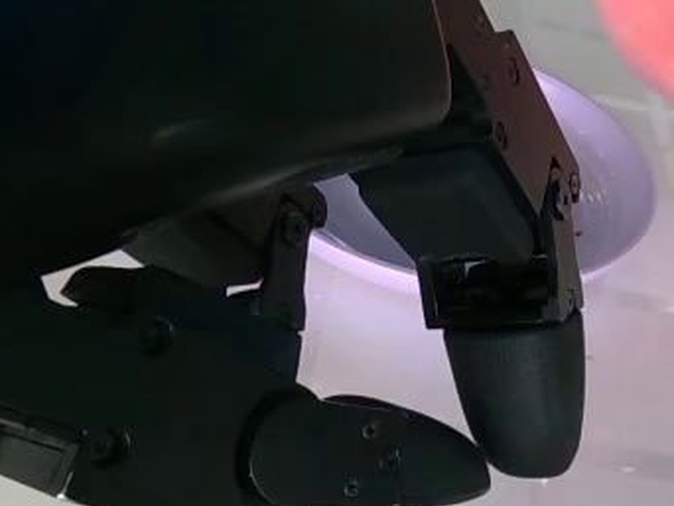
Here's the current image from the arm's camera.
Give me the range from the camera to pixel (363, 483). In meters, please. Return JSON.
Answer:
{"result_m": 0.114}
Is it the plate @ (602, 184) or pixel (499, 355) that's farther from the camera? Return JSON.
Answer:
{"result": "plate @ (602, 184)"}
